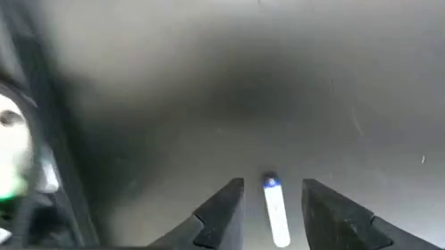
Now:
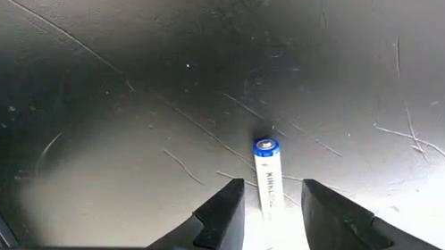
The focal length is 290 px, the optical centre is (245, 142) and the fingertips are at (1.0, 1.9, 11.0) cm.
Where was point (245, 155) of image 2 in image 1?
[257, 190]
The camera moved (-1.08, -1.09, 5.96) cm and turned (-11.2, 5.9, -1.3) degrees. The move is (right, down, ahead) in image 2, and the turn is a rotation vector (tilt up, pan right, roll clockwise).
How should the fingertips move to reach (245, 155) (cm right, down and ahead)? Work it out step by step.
Match in image 1: (257, 190)
Lens distortion: small
Without the rotation = (257, 190) rotated by (11.2, -5.9, 1.3) degrees = (227, 133)
Disparity in y = 133 - 155 = -22 px
Pixels from centre = 133 - 142 = -9 px
Depth = (focal length * move down - pixels from centre * move ahead) / disparity = (290 * (-1.09) - (-9) * 5.96) / (-22) = (-316.1 - (-53.64)) / (-22) = -262.46 / (-22) = 11.9 cm
Right of the camera = (x - centre x) * depth / focal length = (245 - 245) * 11.9 / 290 = 0.0 cm
Down from the camera = (y - centre y) * depth / focal length = (155 - 142) * 11.9 / 290 = 0.5 cm
Offset = (right, down, depth) - fingertips = (0.0, 0.5, 11.9) - (1.0, 1.9, 11.0) = (-1.0, -1.4, 0.9) cm
Between the fingers? maybe
